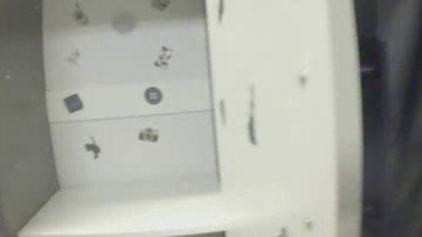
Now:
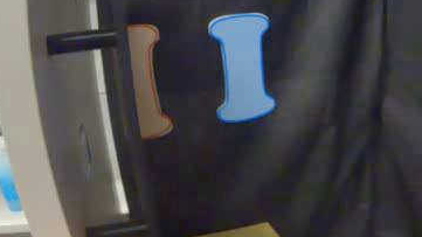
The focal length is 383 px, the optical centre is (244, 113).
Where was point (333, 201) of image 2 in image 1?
[391, 217]
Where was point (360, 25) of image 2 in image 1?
out of view
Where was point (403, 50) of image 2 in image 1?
out of view
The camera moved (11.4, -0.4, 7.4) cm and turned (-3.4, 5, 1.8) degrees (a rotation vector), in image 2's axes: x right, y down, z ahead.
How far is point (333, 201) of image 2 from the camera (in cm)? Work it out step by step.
Same point in image 1: (391, 217)
Lens distortion: too large to triangulate
Estimated depth: about 112.3 cm
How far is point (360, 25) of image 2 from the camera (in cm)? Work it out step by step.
Same point in image 1: out of view, so can't triangulate
Estimated depth: about 102.9 cm
